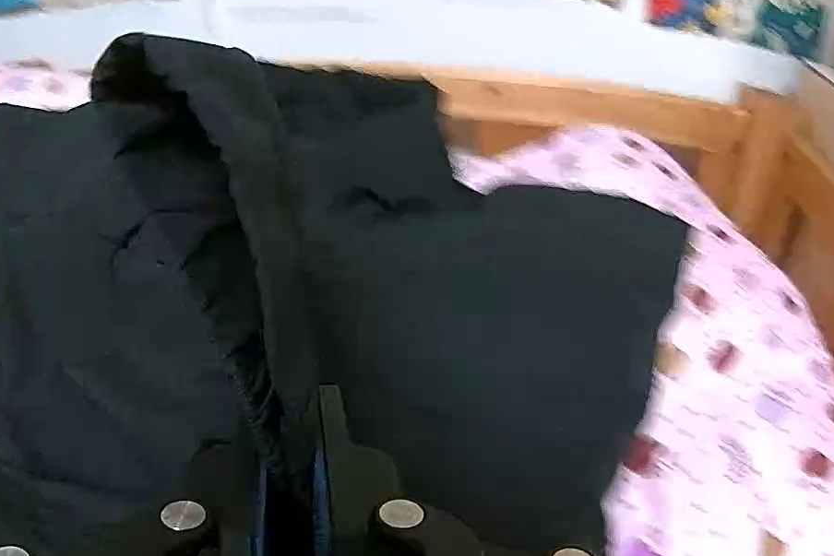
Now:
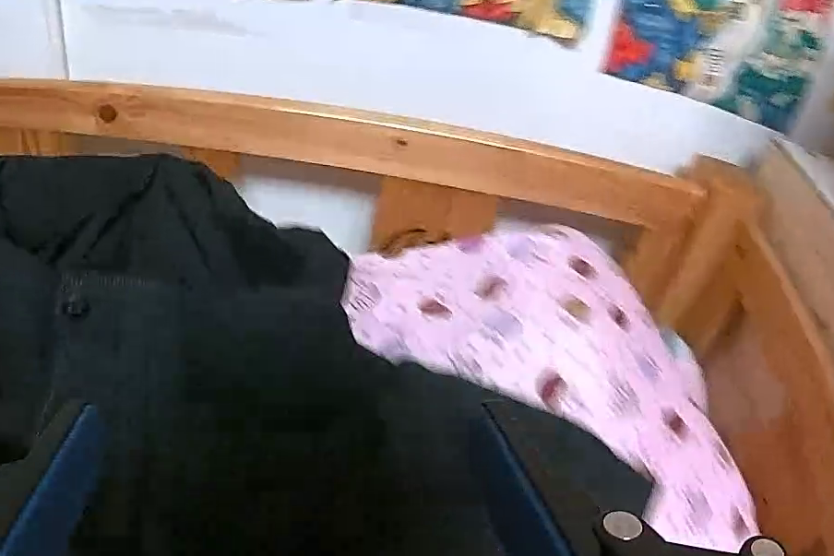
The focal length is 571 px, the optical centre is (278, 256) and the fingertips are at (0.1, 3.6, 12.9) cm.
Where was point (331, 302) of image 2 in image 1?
[434, 126]
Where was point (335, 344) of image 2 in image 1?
[435, 165]
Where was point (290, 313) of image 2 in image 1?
[400, 133]
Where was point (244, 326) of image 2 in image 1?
[363, 146]
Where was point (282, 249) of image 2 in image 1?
[393, 87]
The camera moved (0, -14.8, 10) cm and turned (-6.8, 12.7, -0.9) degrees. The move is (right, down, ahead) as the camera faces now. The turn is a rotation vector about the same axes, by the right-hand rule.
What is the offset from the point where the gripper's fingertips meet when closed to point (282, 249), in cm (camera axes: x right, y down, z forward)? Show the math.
Match in image 1: (393, 87)
Lens distortion: small
Corrected for the turn = (393, 87) rotated by (6.8, -12.7, 0.9) degrees = (270, 15)
Disparity in y = 15 - 249 = -234 px
Pixels from centre = 15 - 256 = -241 px
Depth = (focal length × move down - pixels from centre × move ahead) / disparity = (571 × (-14.8) - (-241) × 10) / (-234) = (-8450.8 - (-2410)) / (-234) = -6040.8 / (-234) = 25.8 cm
Right of the camera = (x - centre x) × depth / focal length = (282 - 278) × 25.8 / 571 = 0.2 cm
Down from the camera = (y - centre y) × depth / focal length = (249 - 256) × 25.8 / 571 = -0.3 cm
From the fingertips = (right, down, depth) - fingertips = (0.2, -0.3, 25.8) - (0.1, 3.6, 12.9) = (0.1, -3.9, 12.9) cm
Is that point where the fingertips would close? no
